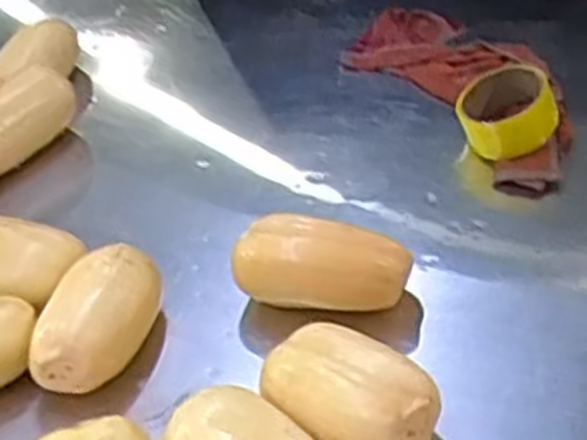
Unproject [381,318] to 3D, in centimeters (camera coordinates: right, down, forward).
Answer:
(7.3, 8.1, 75.9)

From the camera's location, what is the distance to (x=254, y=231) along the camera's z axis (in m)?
0.766

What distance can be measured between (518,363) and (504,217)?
6.47 inches

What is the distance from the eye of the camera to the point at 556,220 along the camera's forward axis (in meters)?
0.831

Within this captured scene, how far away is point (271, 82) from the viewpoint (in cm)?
104.8

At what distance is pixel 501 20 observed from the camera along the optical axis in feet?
3.987

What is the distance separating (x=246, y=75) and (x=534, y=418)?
0.558 m

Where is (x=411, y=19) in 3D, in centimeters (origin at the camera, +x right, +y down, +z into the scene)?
(14.1, -24.2, 108.1)

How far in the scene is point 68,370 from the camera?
70.8cm

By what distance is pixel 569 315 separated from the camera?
73.1cm

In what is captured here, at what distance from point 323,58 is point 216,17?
0.177 metres

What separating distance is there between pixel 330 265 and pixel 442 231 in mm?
138

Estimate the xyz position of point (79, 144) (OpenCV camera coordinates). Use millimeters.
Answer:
(-223, -81, 991)

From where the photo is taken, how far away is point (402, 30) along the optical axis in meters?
1.061

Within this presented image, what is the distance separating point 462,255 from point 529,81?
0.776ft

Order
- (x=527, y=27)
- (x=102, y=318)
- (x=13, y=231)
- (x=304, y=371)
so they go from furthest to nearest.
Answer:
(x=527, y=27) → (x=13, y=231) → (x=102, y=318) → (x=304, y=371)

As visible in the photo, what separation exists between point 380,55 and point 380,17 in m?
0.078

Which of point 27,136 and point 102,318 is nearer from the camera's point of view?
point 102,318

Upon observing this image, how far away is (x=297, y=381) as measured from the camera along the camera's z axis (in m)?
0.649

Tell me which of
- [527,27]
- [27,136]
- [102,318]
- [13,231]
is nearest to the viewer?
[102,318]

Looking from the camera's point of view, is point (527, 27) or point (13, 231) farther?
point (527, 27)

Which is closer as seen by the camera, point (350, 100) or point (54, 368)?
point (54, 368)

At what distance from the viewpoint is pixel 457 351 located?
0.720m
